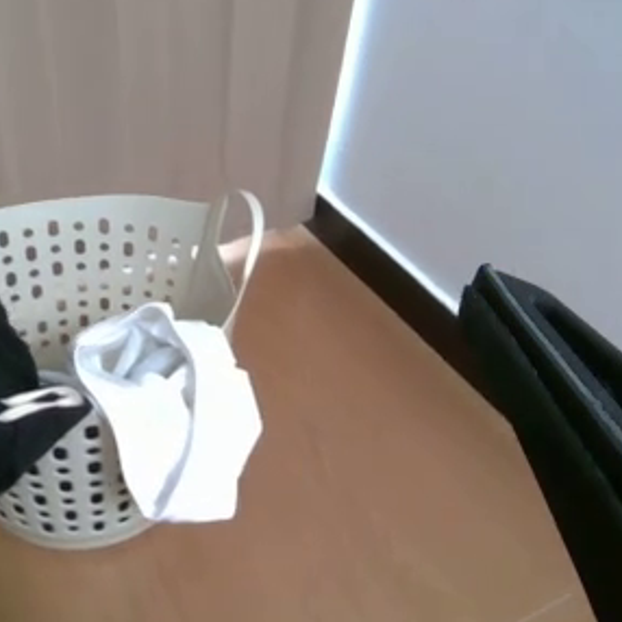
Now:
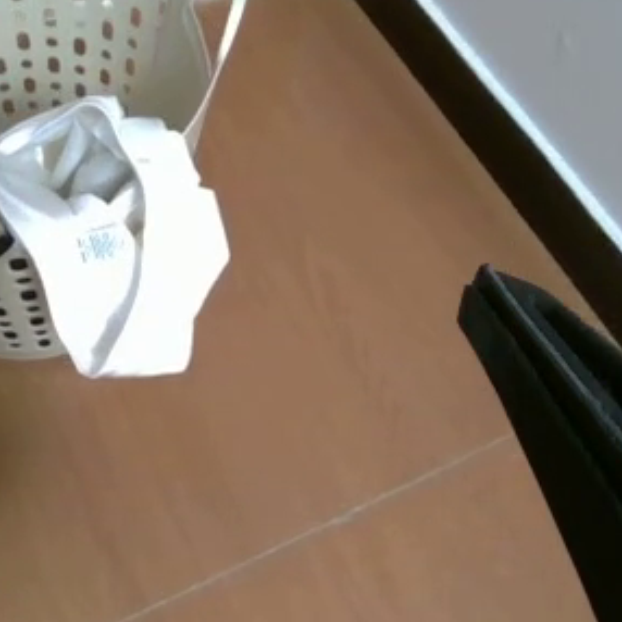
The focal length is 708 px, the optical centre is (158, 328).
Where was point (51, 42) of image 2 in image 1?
[103, 286]
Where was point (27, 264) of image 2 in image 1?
[99, 431]
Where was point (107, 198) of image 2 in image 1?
[166, 375]
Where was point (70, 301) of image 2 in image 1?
[137, 456]
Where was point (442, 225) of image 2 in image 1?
[439, 430]
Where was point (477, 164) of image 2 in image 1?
[461, 381]
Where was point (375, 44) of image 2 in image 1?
[362, 292]
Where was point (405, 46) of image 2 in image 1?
[387, 292]
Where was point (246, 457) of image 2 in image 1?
out of view
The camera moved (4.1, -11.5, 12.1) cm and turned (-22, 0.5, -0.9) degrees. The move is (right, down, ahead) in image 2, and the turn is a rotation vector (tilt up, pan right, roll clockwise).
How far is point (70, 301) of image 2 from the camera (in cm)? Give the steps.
In image 1: (137, 456)
Lens distortion: small
With the camera's turn undone = (137, 456) rotated by (22, -0.5, 0.9) degrees = (131, 180)
Disparity in y = 180 - 301 = -121 px
Pixels from centre = 180 - 328 = -148 px
Depth = (focal length * move down - pixels from centre * move ahead) / disparity = (708 * (-11.5) - (-148) * 12.1) / (-121) = (-8142 - (-1790.8)) / (-121) = -6351.2 / (-121) = 52.5 cm
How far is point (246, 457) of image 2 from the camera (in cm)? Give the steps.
In image 1: out of view, so can't triangulate
Depth by eye ≈ 81.2 cm
